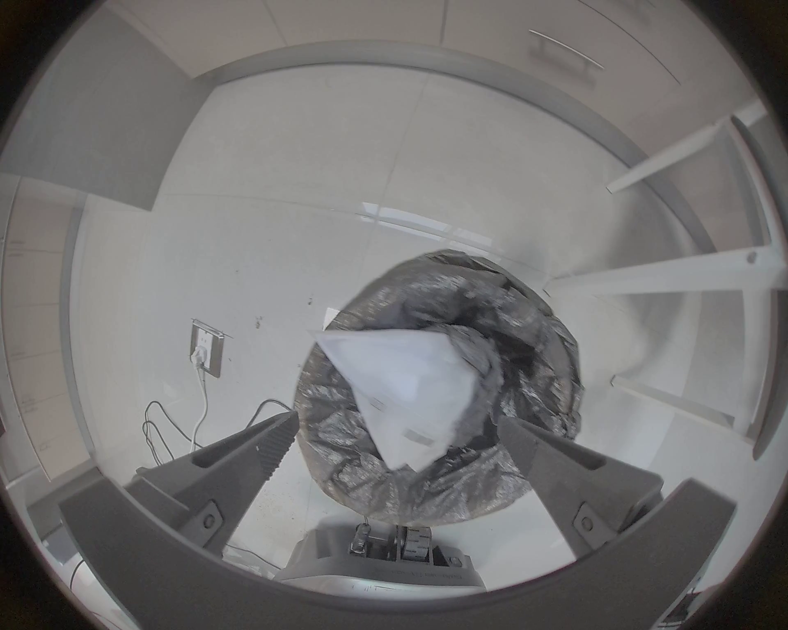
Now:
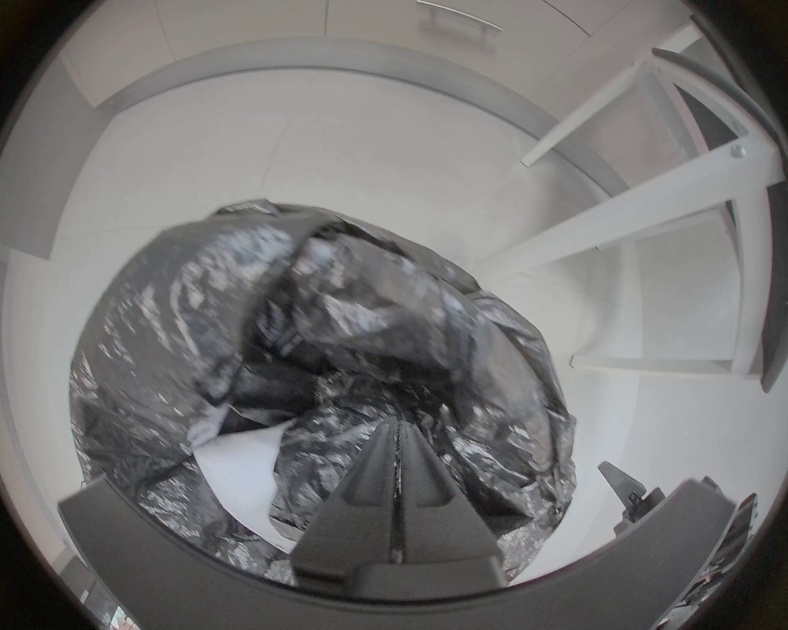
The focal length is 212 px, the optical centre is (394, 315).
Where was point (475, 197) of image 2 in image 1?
[560, 217]
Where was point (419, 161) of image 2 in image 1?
[518, 177]
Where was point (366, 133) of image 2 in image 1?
[475, 144]
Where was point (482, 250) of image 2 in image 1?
[558, 265]
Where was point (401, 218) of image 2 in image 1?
[497, 227]
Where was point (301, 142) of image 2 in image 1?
[419, 144]
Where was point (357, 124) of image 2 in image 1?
[468, 134]
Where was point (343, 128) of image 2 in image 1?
[456, 137]
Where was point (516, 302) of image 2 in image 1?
[576, 315]
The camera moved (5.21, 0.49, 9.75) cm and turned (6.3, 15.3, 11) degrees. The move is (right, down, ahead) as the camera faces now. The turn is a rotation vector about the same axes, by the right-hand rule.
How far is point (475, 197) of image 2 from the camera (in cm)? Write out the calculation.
Same point in image 1: (560, 217)
Lens distortion: too large to triangulate
Estimated depth ≈ 36.0 cm
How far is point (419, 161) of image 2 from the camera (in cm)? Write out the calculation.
Same point in image 1: (518, 177)
Lens distortion: too large to triangulate
Estimated depth ≈ 33.8 cm
